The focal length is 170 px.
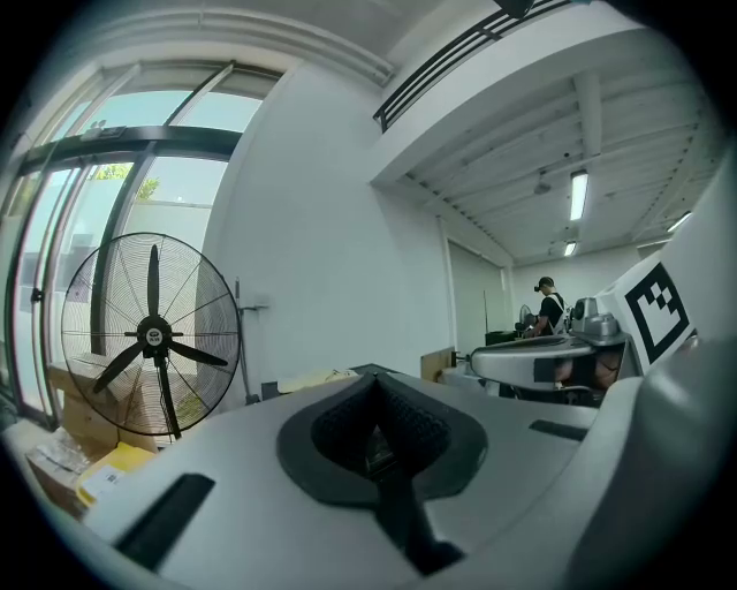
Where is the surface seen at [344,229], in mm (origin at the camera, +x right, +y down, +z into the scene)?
(-185, -469, 1241)

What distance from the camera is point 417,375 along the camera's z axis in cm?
149.9

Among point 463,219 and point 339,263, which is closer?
point 339,263

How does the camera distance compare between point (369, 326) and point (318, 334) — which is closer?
point (318, 334)

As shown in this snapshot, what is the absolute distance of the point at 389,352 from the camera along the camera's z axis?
1.345 m

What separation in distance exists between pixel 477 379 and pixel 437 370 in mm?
445

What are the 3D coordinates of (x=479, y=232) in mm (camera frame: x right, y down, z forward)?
(2029, -1124, 2809)

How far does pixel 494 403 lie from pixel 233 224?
1202 mm

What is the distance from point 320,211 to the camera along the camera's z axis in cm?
113.8

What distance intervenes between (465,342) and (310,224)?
2.570 metres

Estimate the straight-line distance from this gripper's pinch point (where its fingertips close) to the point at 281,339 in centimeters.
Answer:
97.4

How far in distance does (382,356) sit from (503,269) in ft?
15.995

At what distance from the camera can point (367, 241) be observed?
1.353 m

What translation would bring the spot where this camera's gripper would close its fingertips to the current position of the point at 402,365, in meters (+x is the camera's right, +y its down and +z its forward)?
(0.271, 0.571, 1.296)

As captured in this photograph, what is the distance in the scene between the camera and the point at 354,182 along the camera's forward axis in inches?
52.75

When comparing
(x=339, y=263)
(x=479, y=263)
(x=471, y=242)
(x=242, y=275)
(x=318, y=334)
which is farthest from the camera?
(x=479, y=263)

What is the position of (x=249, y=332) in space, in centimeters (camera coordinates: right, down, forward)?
(-64.8, 21.4, 81.5)

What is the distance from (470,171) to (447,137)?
778mm

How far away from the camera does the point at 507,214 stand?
7.323 feet

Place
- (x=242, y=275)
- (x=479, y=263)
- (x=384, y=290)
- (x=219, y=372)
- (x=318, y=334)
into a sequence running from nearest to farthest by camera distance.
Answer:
1. (x=219, y=372)
2. (x=242, y=275)
3. (x=318, y=334)
4. (x=384, y=290)
5. (x=479, y=263)

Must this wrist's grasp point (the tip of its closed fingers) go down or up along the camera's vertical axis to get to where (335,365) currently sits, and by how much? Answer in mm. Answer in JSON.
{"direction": "down", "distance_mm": 425}

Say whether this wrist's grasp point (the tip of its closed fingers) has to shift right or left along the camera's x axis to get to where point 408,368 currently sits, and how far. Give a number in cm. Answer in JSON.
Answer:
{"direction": "right", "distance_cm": 33.1}

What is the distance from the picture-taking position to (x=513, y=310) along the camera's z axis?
4.135 meters

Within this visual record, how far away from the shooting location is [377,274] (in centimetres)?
136.5

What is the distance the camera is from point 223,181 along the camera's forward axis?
0.764m

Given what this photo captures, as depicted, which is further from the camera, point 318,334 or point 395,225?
point 395,225

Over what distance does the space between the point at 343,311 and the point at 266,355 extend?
1.801 feet
